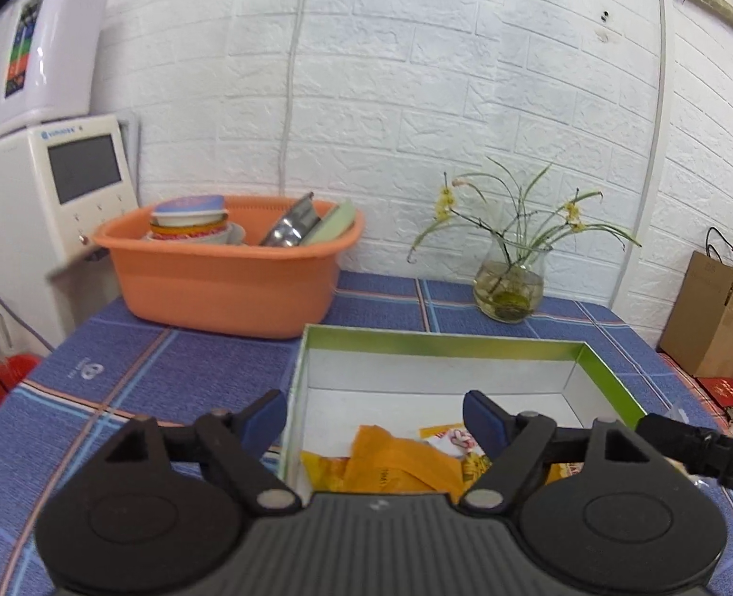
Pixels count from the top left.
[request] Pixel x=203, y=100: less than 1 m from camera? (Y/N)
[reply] Y
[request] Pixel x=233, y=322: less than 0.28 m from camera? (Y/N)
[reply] N
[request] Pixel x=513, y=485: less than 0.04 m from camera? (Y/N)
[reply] N
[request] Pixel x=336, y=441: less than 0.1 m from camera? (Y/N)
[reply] N
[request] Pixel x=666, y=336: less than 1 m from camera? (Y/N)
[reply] Y
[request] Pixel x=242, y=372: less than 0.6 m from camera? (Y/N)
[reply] Y
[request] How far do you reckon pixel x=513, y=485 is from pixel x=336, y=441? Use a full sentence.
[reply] Pixel x=336, y=441 lies at a distance from pixel x=513, y=485 of about 0.218 m.
